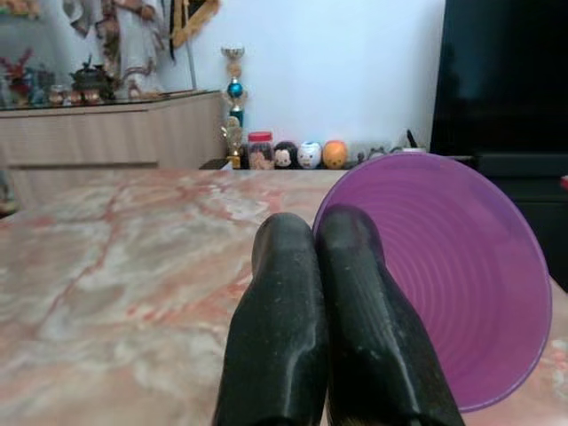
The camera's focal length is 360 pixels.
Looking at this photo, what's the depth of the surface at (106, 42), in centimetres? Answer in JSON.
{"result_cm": 130.9}

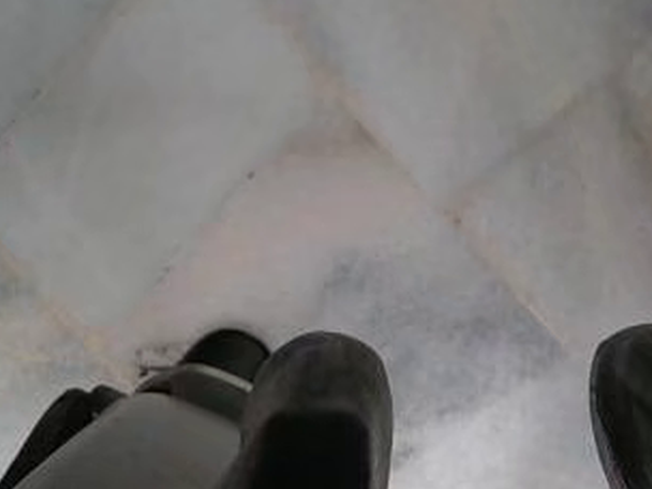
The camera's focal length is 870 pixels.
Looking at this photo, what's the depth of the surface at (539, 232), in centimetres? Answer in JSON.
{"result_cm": 63.4}

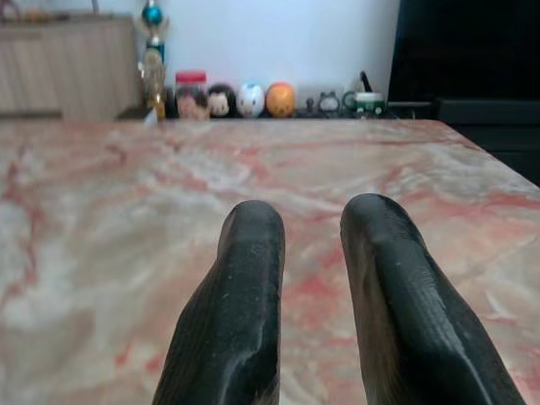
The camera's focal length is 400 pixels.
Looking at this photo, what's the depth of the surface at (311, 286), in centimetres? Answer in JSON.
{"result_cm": 33.2}

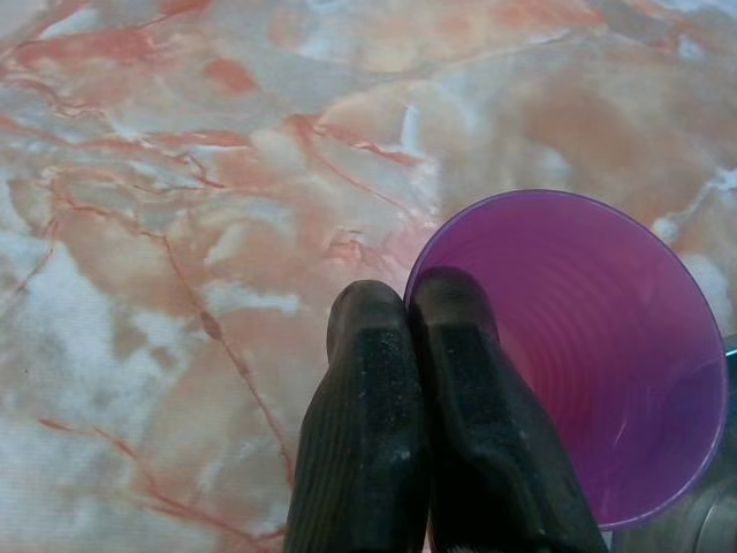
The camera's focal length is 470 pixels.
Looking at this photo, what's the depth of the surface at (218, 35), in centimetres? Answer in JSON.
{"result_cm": 24.4}

